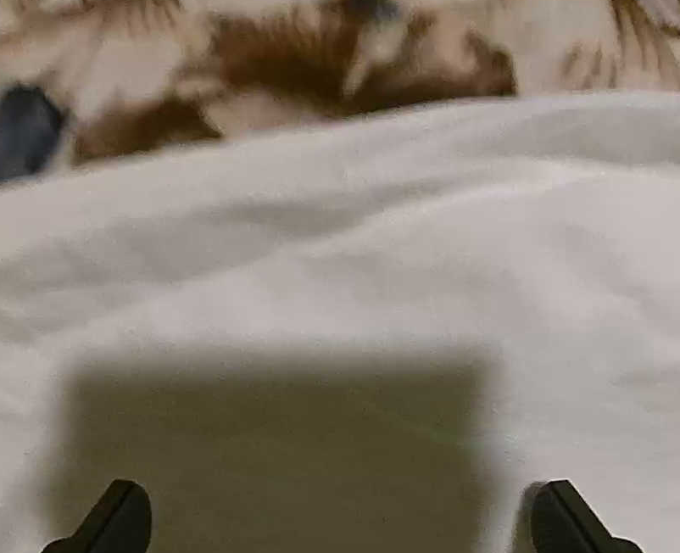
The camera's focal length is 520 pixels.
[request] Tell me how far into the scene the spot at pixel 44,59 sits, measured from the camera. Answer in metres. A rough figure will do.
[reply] About 0.15 metres.
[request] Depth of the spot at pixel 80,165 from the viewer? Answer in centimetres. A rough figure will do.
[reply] About 14 centimetres.
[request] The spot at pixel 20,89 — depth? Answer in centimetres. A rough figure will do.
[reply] About 15 centimetres.
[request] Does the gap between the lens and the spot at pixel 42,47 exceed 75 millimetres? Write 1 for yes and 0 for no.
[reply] 1
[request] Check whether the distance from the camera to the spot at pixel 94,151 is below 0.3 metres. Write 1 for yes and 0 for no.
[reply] 1
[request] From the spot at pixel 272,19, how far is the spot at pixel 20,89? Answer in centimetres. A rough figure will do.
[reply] About 9 centimetres.
